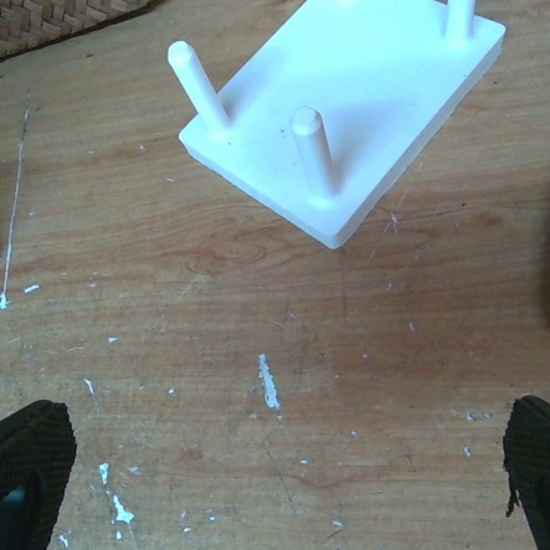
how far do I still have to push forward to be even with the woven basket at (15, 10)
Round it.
roughly 30 cm
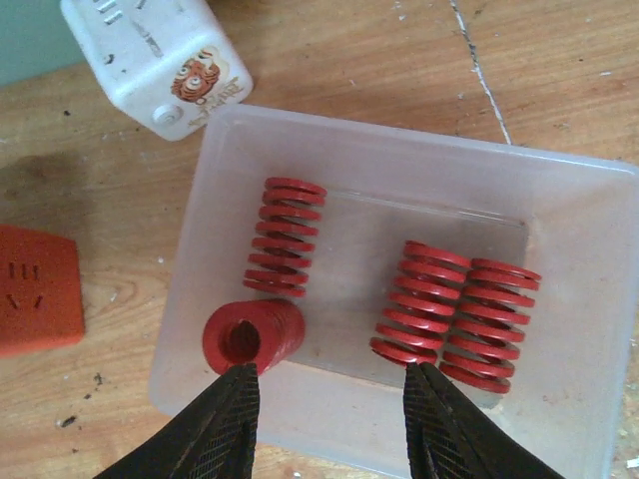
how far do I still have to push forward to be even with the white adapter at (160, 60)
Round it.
roughly 10 cm
